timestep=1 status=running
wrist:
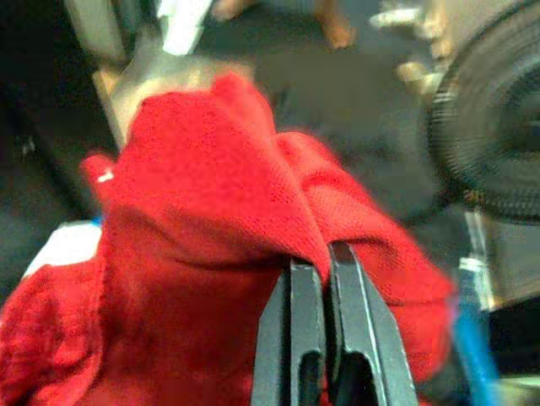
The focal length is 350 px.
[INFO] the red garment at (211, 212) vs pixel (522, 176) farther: Pixel (522, 176)
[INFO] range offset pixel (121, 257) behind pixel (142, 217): 2.6 centimeters
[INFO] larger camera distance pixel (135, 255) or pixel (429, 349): Pixel (135, 255)
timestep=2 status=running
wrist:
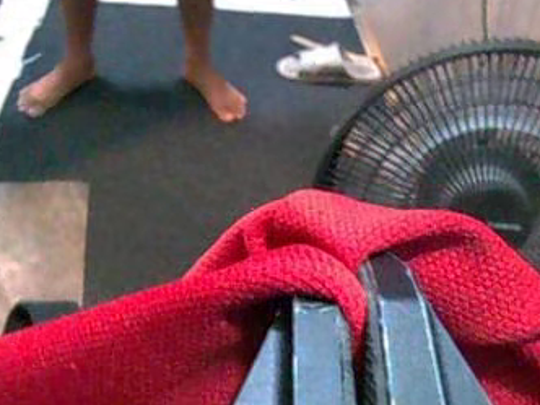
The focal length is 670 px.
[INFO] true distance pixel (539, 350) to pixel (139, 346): 6.3 centimeters
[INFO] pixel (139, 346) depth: 9.9 centimeters
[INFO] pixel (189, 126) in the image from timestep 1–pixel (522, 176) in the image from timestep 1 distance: 52.5 centimeters
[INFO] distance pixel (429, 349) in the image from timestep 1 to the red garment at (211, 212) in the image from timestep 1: 8.6 centimeters
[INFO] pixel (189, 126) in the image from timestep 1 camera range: 12.2 centimeters
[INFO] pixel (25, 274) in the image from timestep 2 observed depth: 103.4 centimeters
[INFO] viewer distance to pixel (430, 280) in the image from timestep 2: 10.5 centimeters
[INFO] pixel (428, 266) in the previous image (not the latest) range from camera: 11.5 centimeters
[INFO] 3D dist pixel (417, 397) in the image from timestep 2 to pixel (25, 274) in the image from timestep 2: 104.2 centimeters
